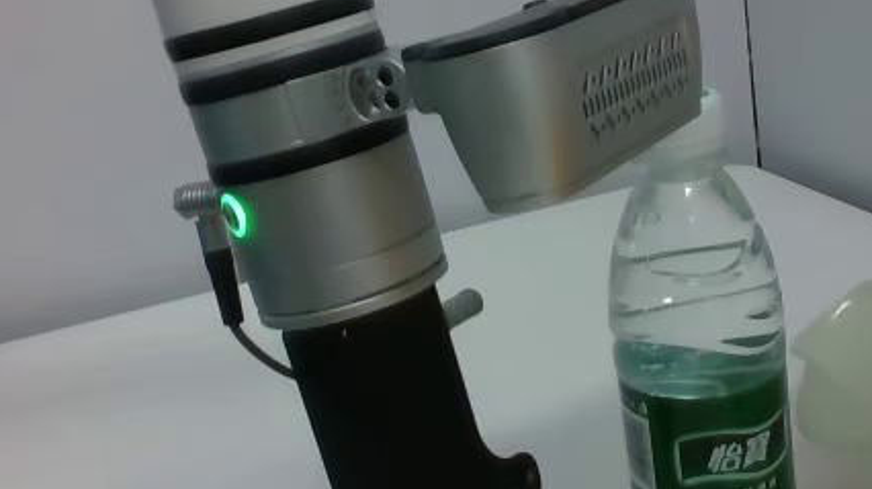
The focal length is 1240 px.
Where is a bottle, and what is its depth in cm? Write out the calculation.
Location: (694, 281)
Endpoints: (614, 355), (785, 337)
Size in the image = sqrt((785 - 614)**2 + (355 - 337)**2) = 172 px
Actual size ~ 5.9 cm
Distance from the camera = focal length * actual size / size in the image = 1240 * 5.9 / 172 = 42.5 cm
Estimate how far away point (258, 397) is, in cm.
66.7
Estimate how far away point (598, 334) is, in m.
0.680
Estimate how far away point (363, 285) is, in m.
0.323
